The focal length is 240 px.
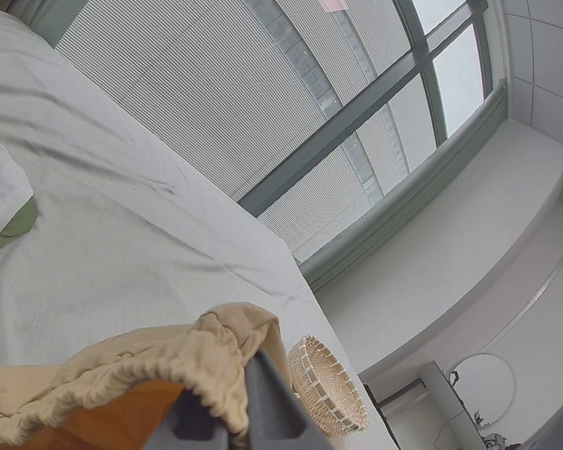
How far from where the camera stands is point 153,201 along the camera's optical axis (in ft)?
1.75

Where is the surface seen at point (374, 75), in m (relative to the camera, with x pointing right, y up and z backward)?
(0.639, 0.944, -1.407)

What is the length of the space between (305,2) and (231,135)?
823 millimetres

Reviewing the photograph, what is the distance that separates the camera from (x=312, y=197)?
1.62 meters

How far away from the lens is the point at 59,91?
1.396ft

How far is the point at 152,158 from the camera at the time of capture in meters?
0.72

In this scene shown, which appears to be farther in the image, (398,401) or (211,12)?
(398,401)

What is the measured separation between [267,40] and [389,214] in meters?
1.45

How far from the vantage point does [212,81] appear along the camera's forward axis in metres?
1.04

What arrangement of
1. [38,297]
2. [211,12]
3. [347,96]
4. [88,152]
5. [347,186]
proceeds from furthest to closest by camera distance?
[347,186] → [347,96] → [211,12] → [88,152] → [38,297]

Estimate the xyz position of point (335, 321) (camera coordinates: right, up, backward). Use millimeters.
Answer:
(456, -785, -1944)

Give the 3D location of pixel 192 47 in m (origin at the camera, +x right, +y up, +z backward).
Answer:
(-0.370, 0.819, -0.899)

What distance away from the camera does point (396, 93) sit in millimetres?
1385

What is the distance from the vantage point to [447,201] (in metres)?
1.95

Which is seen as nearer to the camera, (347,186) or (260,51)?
(260,51)

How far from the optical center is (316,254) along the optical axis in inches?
74.99

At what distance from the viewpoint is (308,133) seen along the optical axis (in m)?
1.46

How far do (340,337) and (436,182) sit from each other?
4.861 feet

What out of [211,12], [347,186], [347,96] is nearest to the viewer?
[211,12]

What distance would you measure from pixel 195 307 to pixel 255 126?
111.1cm

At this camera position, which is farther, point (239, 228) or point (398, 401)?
point (398, 401)

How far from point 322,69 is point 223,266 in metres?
1.23

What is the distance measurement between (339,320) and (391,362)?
0.63 metres
